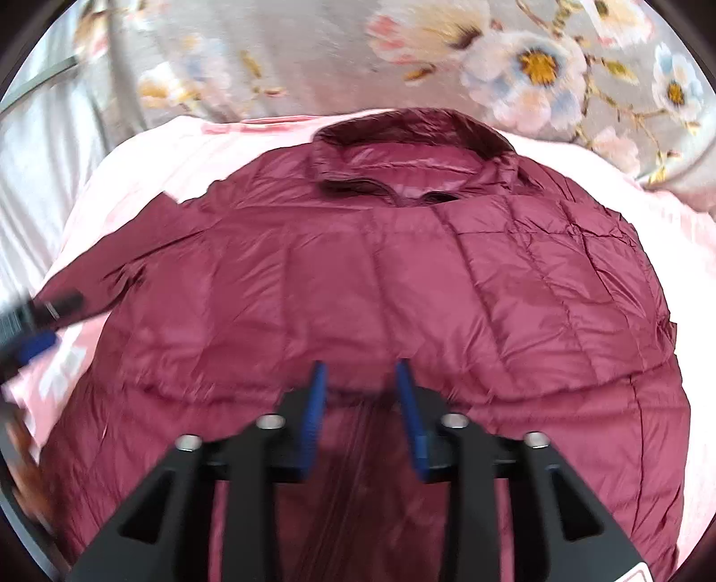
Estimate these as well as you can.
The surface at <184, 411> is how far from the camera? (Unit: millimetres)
129 millimetres
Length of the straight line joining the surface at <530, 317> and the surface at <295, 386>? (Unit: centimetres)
14.8 centimetres
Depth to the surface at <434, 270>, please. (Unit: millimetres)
186 millimetres
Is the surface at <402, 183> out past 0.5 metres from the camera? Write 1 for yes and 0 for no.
0
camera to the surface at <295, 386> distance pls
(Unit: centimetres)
14.0 centimetres
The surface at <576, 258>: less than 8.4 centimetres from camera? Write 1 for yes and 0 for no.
0
